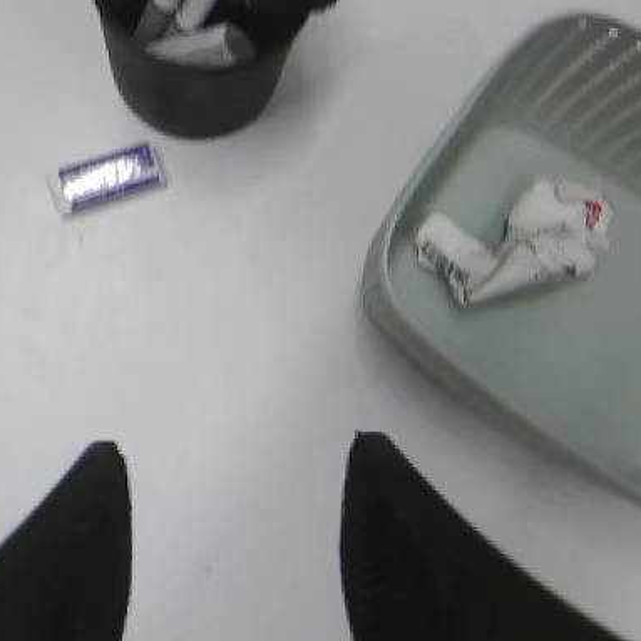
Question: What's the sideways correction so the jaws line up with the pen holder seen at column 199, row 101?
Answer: Estimate: 1.2 cm to the left.

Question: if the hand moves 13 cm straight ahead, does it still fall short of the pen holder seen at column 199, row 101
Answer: Yes

